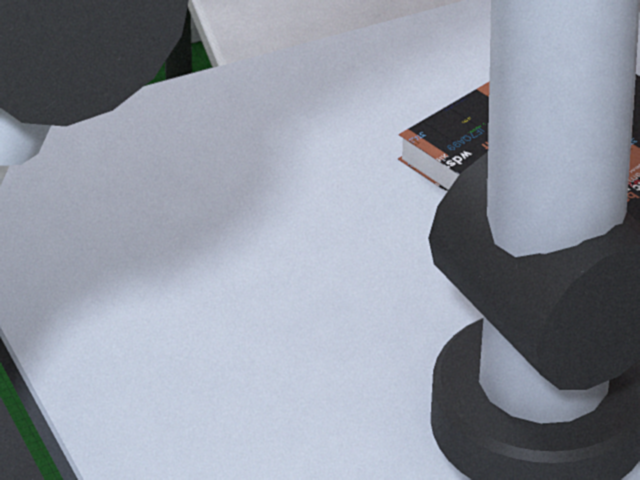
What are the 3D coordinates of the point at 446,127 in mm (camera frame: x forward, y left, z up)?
(1477, -74, 65)

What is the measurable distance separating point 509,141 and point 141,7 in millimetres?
291

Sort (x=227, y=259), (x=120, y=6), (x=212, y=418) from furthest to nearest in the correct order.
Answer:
(x=227, y=259), (x=212, y=418), (x=120, y=6)

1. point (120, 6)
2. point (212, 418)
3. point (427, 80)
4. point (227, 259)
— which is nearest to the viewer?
point (120, 6)

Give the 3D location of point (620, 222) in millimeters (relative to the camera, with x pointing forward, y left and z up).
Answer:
(1206, -143, 8)

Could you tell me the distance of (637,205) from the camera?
142.5cm

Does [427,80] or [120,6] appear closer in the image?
[120,6]

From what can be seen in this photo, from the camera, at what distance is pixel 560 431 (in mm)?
1267

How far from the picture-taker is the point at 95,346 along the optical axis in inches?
53.59

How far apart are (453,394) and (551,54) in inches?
9.22

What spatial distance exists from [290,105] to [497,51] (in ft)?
1.288

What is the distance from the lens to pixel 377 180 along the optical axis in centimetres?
147.0

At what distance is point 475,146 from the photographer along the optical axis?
146.4cm

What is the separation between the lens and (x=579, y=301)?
119.4 centimetres

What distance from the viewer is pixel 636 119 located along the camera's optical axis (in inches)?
58.46

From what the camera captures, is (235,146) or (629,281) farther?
(235,146)

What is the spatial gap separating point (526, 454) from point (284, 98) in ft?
1.162

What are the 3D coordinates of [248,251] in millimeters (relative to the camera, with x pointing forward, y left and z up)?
(1421, 40, -6)

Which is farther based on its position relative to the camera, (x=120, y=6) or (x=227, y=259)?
(x=227, y=259)

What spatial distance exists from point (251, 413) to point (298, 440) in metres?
0.031

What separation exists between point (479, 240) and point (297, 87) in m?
0.338

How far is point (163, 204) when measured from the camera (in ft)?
4.763

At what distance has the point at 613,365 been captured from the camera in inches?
48.77
